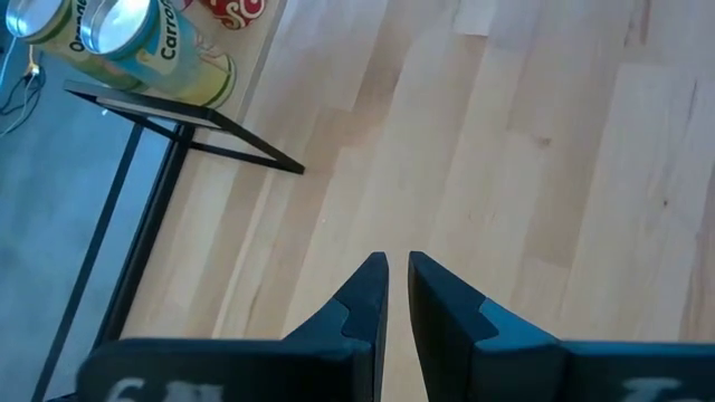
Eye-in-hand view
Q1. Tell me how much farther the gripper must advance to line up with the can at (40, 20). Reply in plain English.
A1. Depth-wise, along the approach, the can at (40, 20) lies in front of the fingers by 23.8 cm.

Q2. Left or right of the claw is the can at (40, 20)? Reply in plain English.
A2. In the photo, the can at (40, 20) is found to the left of the gripper.

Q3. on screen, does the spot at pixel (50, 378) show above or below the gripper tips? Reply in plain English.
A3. In the picture, the spot at pixel (50, 378) is below the gripper tips.

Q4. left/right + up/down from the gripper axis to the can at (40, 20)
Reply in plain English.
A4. In the gripper's frame, pointing the fingers straight at the can at (40, 20) calls for a shift of 27.9 cm left and 9.8 cm up.

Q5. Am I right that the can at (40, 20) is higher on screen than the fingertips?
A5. Yes.

